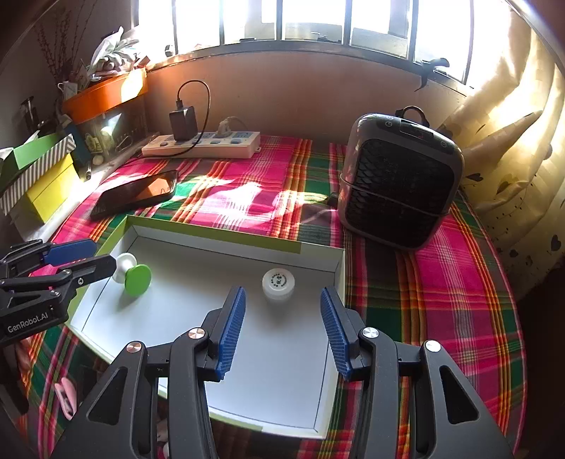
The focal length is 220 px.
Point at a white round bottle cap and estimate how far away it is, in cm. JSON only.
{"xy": [277, 281], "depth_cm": 17.6}
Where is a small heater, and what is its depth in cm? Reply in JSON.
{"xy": [401, 174], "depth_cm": 16.6}
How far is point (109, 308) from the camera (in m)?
0.164
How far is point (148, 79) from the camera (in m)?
0.406
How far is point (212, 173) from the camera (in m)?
0.331
